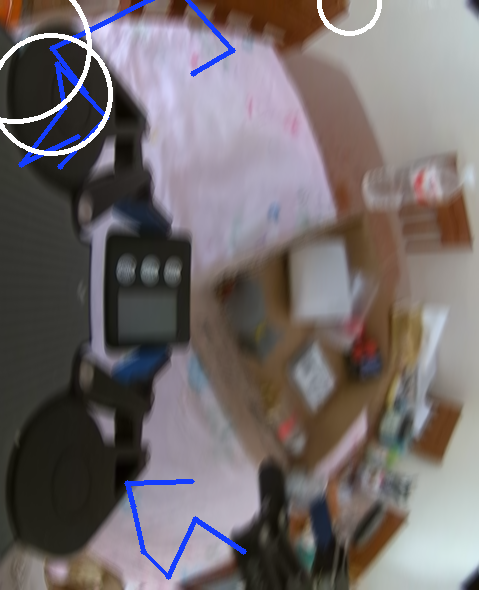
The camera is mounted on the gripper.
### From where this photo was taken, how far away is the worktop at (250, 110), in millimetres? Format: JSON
{"answer_mm": 289}

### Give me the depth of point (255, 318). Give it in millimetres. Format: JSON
{"answer_mm": 234}

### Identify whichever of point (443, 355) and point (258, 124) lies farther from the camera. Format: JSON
{"answer": "point (443, 355)"}

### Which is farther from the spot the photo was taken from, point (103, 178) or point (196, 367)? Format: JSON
{"answer": "point (196, 367)"}

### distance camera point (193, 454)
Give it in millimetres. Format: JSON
{"answer_mm": 259}

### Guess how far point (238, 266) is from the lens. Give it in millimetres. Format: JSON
{"answer_mm": 200}

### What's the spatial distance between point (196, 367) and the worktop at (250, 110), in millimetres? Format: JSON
{"answer_mm": 307}

